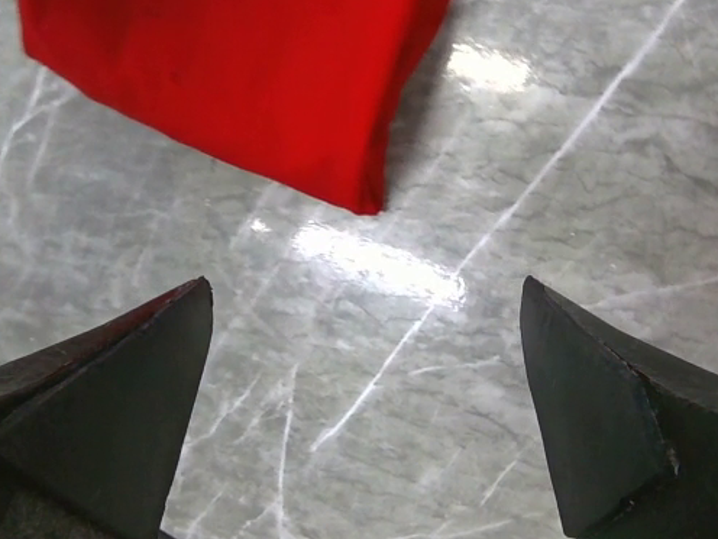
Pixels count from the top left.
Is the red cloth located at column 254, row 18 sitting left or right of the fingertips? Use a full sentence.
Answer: Compared with the jaws, the red cloth located at column 254, row 18 is off to the left.
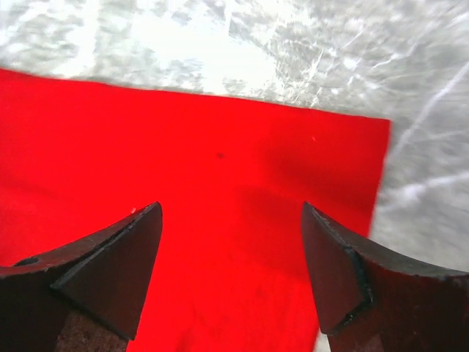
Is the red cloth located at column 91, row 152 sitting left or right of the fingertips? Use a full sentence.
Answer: Compared with the jaws, the red cloth located at column 91, row 152 is off to the left.
